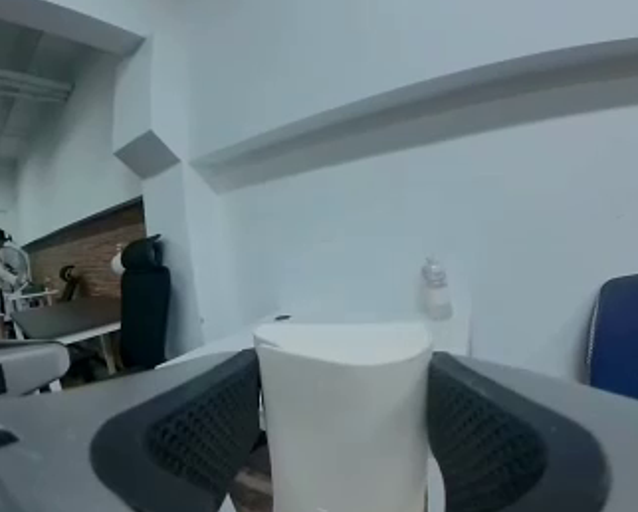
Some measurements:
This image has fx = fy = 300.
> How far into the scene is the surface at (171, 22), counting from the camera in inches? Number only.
44.0
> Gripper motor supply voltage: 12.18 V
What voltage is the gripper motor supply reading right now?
12.18 V
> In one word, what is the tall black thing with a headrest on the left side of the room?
Chair
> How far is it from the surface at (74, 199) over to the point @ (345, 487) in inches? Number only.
121.3
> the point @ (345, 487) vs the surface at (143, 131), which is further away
surface at (143, 131)
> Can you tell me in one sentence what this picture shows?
A gripper with two dark, textured fingers holds a smooth white object in a white-walled room, with a small clear bottle ahead and chairs and desks off to the sides.
